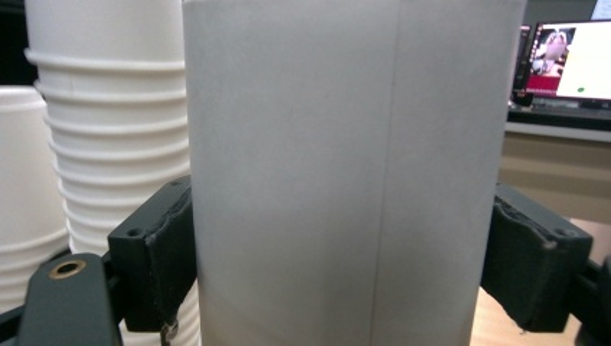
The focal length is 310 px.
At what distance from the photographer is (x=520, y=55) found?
159.6cm

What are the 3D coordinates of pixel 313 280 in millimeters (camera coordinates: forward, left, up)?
(56, -2, -19)

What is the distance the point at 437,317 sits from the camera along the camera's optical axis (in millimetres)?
62

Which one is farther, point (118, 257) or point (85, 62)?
point (85, 62)

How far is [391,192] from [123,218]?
0.612ft

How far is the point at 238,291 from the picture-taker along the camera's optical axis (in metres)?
0.06

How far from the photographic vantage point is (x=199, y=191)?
0.210 ft

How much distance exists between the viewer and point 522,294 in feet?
0.22

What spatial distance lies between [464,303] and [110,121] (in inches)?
7.17

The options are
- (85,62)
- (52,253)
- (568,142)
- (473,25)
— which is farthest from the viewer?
(568,142)

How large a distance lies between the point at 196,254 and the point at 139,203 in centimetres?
13.7

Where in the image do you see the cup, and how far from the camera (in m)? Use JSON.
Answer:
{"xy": [353, 166], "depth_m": 0.050}

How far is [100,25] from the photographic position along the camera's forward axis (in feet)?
0.51

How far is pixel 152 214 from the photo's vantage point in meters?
0.07

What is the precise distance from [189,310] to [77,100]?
0.561 feet

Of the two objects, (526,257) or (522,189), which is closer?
(526,257)

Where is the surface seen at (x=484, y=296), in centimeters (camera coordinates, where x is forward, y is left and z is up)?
(40.6, -23.6, -16.2)

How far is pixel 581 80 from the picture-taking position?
4.851 ft
